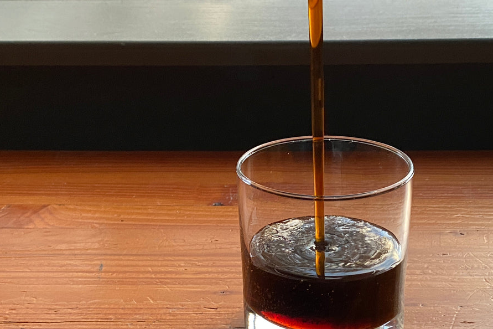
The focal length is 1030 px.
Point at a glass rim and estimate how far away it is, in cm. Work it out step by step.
Pixel: (325, 196)
Edges: (236, 169), (413, 171)
Apparent size = √((413 - 236)² + (171 - 169)²) = 177 px
True size ≈ 8.2 cm
Distance from the camera = focal length × true size / apparent size = 1030 × 8.2 / 177 = 47.7 cm
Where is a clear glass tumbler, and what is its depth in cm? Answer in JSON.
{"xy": [328, 270], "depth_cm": 46.4}
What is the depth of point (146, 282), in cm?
56.5
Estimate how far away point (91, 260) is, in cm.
59.3
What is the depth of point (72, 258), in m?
0.594
